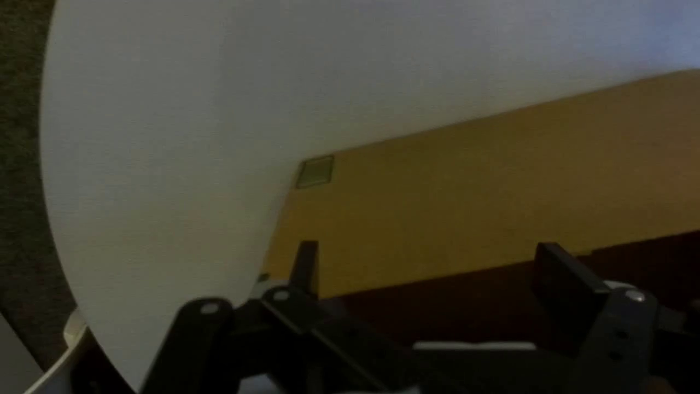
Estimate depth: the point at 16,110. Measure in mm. 1256 millimeters
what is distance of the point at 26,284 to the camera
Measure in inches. 61.6 inches
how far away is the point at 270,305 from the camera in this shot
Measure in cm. 11.0 centimeters
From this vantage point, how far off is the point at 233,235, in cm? 54.9 centimeters
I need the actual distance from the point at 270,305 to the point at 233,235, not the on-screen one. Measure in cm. 46.2 centimeters
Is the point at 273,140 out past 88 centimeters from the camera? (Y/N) N
